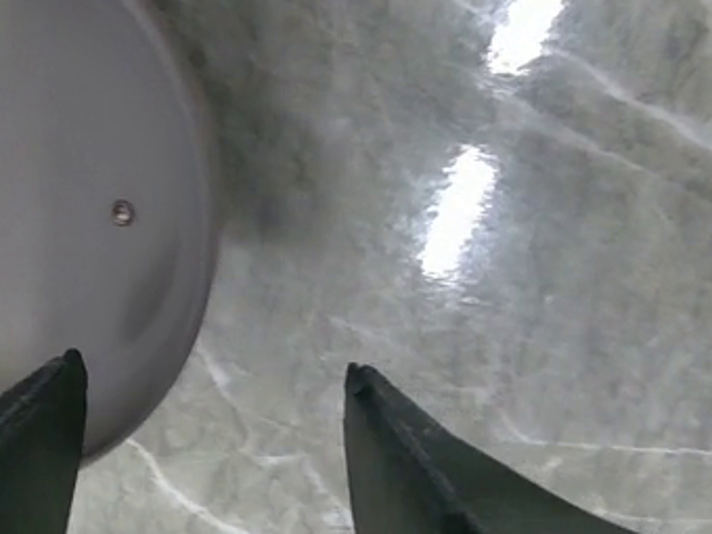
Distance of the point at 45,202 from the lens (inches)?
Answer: Roughly 6.2 inches.
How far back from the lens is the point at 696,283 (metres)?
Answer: I'd say 0.193 metres.
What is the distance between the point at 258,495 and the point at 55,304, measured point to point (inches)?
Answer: Approximately 3.1 inches.
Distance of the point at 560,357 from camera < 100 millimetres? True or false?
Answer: False
